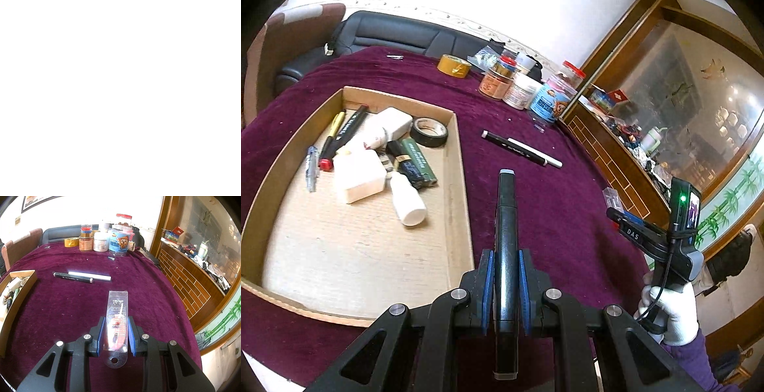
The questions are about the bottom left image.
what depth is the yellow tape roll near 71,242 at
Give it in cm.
Estimated at 47.6cm.
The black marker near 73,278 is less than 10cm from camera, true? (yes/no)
No
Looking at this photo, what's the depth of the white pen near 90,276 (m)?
Around 0.272m.
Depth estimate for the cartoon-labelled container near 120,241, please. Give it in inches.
Maybe 15.4in.
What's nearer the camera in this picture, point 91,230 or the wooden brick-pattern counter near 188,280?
I'd say point 91,230.
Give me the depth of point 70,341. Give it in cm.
The camera is 14.5cm from point 70,341.
